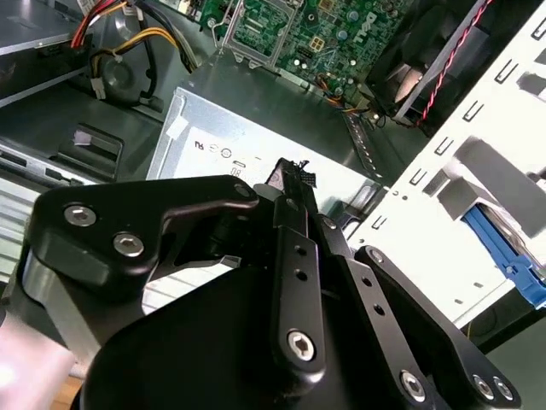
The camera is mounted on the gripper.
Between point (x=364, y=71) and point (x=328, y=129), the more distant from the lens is point (x=364, y=71).
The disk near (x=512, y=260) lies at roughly 29.3 centimeters from the camera.
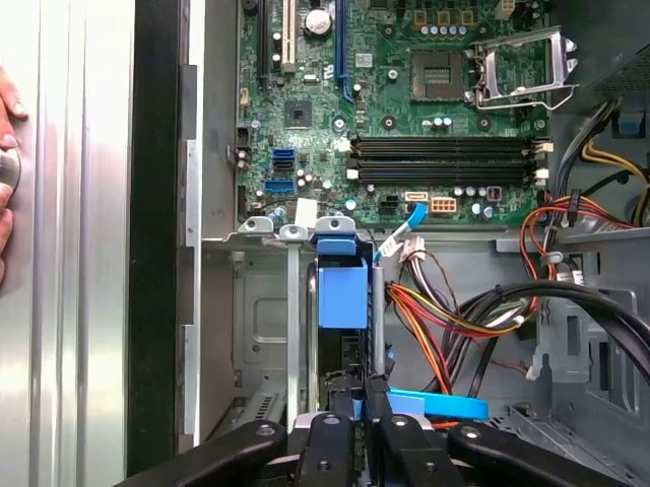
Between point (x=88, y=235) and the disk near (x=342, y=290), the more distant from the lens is point (x=88, y=235).
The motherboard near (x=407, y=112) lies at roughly 31.8 centimeters from the camera.
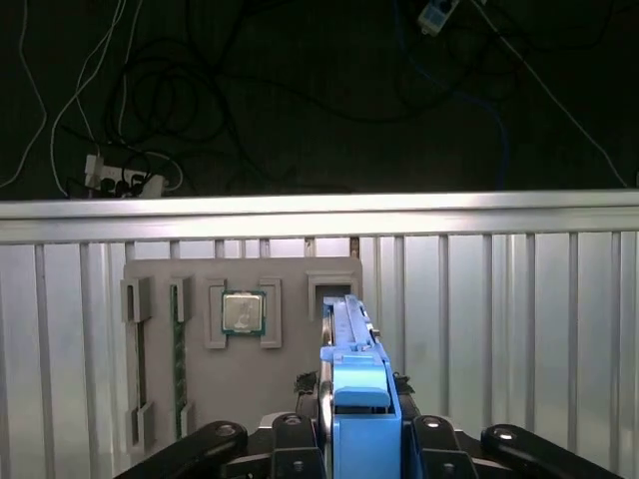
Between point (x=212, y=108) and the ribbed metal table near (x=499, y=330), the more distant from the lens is point (x=212, y=108).
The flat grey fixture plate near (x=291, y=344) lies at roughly 34.1 centimeters from the camera.
